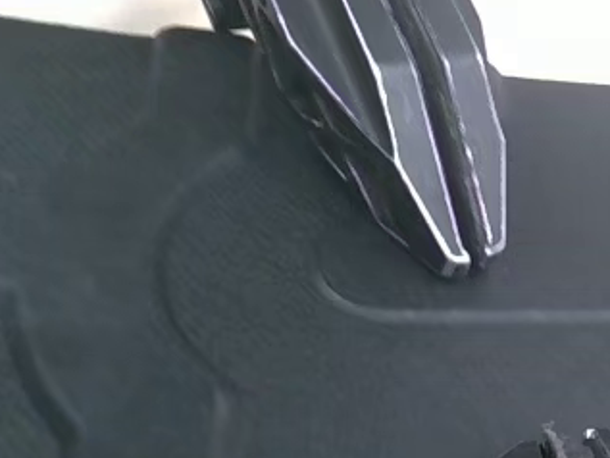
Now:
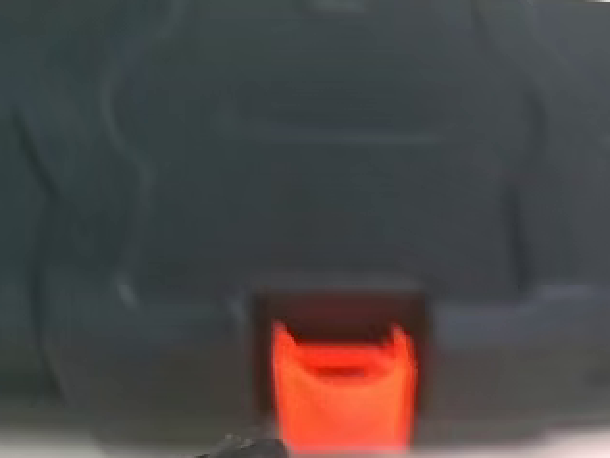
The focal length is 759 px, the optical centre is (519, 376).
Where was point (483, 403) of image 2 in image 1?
out of view
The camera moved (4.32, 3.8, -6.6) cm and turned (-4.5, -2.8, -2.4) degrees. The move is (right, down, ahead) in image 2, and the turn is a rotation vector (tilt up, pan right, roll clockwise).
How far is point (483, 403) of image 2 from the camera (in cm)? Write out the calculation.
Same point in image 1: out of view, so can't triangulate
Depth by eye ≈ 17.7 cm
